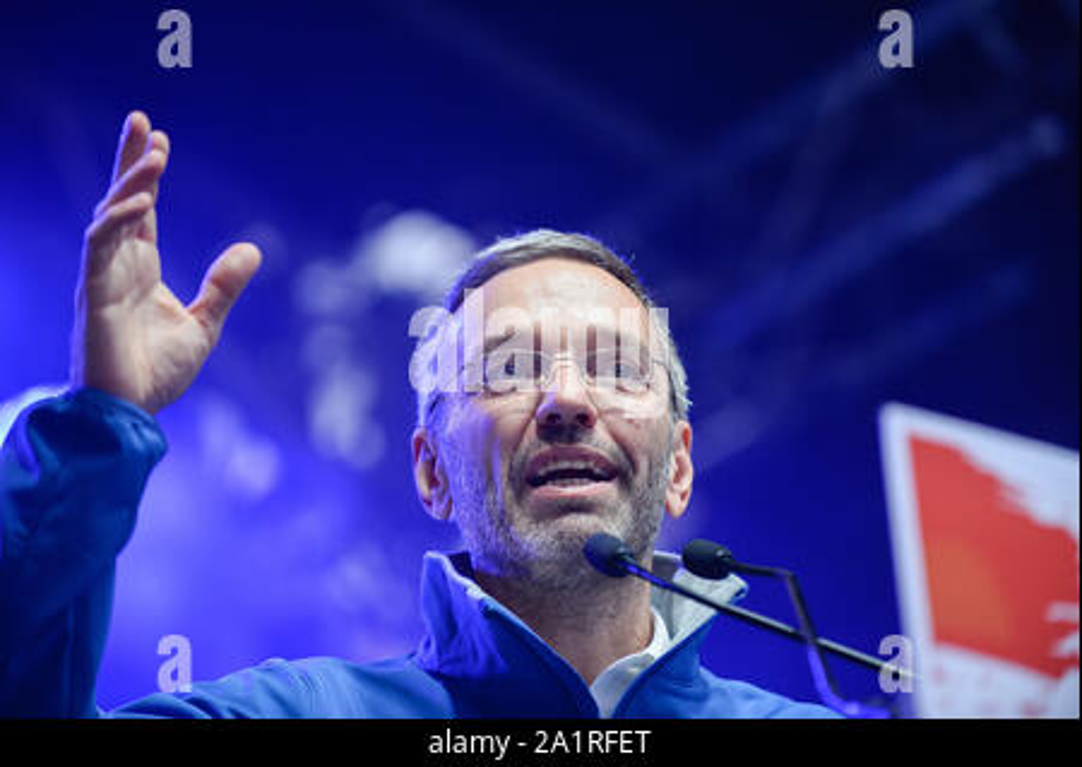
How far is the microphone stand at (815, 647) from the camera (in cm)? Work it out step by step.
Opposite edges: (622, 551), (889, 717)
Real size ~ 16.5 cm
Apparent size = sqrt((889 - 622)**2 + (717 - 551)**2) = 314 px
Focal length ~ 4940 px
Depth = focal length * real size / apparent size = 4940 * 16.5 / 314 = 259.6 cm
